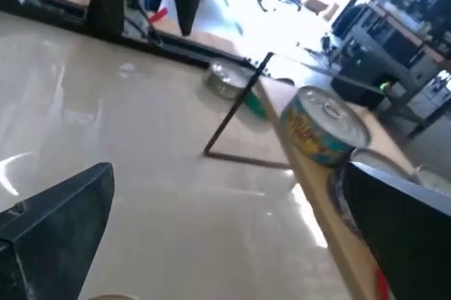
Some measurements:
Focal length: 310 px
**Do I correct left or right to get aligned with the blue-sided tin located at x=326, y=131?**
Right.

**Operator question: is the silver lid located at x=328, y=111 on the right of the gripper? Return a boolean.**
True

**tcp to the blue-sided tin located at x=326, y=131 along the approach axis, how far
Roughly is fine. Say it as you would aloud.**
One hundred sixty-seven millimetres.

**What's the approach distance from the fingertips to the silver lid located at x=328, y=111? Roughly is fine. Say it as you would aloud.**
Two hundred five millimetres.

